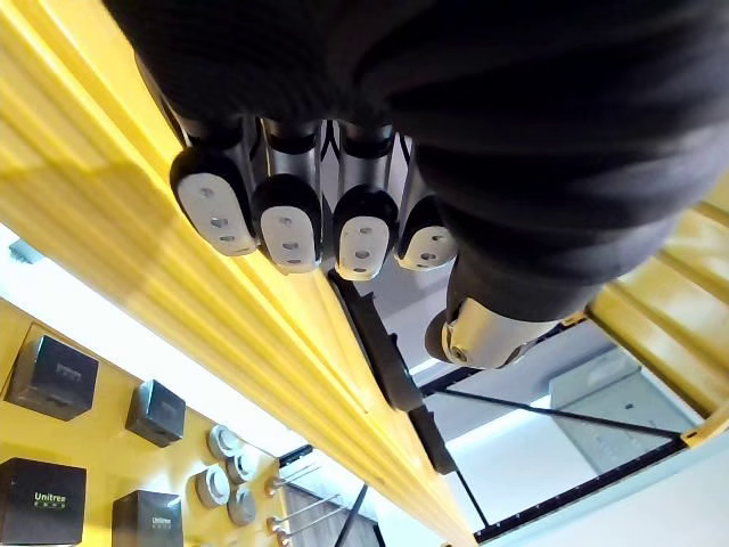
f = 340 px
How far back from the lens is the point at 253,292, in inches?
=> approximately 5.6 in
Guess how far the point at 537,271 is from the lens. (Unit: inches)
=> approximately 2.5 in
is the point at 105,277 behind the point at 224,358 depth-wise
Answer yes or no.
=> no
